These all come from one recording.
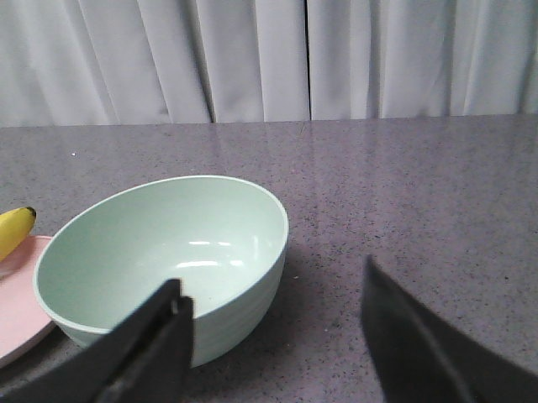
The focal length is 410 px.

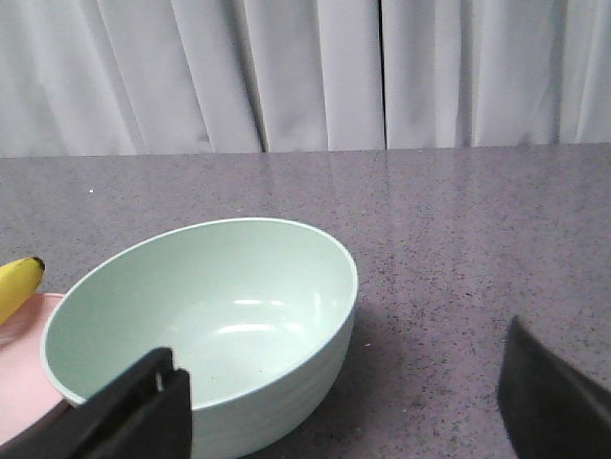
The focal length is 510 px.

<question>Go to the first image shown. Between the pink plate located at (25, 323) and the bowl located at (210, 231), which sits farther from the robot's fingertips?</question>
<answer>pink plate</answer>
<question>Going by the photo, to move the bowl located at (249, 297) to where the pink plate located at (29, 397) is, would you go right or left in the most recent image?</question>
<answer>left</answer>
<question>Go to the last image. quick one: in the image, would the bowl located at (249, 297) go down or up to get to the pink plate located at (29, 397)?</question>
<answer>down</answer>
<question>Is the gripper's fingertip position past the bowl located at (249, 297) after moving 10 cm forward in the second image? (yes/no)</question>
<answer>no</answer>
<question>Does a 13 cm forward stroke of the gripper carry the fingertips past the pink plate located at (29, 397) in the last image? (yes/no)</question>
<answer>no</answer>
